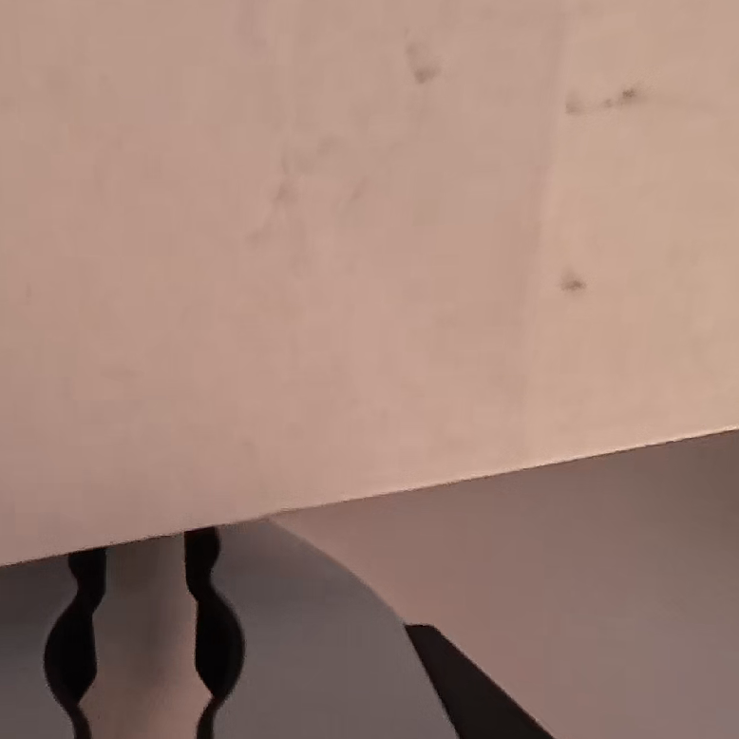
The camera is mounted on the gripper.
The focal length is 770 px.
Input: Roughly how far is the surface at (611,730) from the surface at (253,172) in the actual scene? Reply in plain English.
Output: Between the surface at (611,730) and the surface at (253,172), the distance is 17.0 cm.
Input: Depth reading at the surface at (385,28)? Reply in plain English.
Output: The range from the camera to the surface at (385,28) is 9.7 cm.
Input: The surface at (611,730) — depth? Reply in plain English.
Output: The picture puts the surface at (611,730) at a depth of 19.7 cm.
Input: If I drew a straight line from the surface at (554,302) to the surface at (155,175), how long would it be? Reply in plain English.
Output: The real-world distance between the surface at (554,302) and the surface at (155,175) is approximately 5.2 cm.
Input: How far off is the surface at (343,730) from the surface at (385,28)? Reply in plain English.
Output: The 3D distance between the surface at (385,28) and the surface at (343,730) comes to 7.6 cm.
